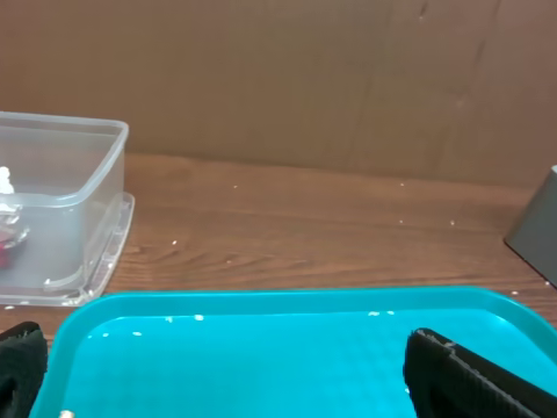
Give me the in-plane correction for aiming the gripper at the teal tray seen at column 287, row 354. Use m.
0.047 right, 0.158 down
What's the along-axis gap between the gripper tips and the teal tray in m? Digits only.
0.143
